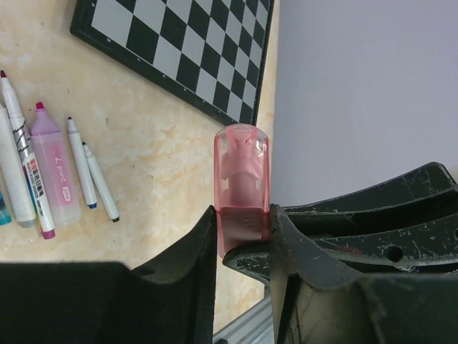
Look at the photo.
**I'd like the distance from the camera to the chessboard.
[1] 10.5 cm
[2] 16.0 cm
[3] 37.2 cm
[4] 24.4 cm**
3

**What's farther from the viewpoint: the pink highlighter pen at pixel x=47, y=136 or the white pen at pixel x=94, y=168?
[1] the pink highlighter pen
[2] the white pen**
2

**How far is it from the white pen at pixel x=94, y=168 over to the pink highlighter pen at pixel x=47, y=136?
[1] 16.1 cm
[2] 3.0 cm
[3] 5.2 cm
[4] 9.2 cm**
3

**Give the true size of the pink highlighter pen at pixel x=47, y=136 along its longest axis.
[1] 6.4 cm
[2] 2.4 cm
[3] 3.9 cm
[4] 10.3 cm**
4

